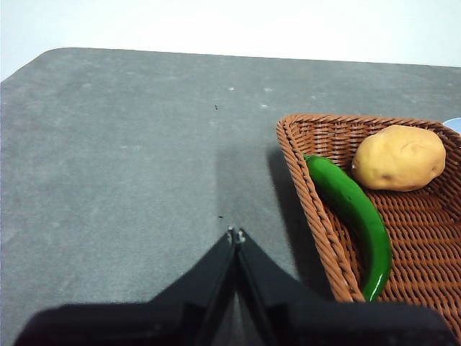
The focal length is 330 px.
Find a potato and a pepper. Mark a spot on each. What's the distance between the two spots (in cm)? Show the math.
Potato: pixel (397, 158), depth: about 29.8 cm
Pepper: pixel (353, 212), depth: about 27.6 cm
Gap in the image plane: about 6.7 cm
Depth gap = 29.8 - 27.6 = 2.2 cm
Distance = sqrt(gap in the image plane^2 + depth gap^2) = sqrt(6.7^2 + 2.2^2) = 7.1 cm
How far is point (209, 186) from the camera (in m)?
0.34
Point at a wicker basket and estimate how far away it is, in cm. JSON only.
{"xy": [324, 224], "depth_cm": 21.4}
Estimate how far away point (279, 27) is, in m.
0.71
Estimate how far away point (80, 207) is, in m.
0.30
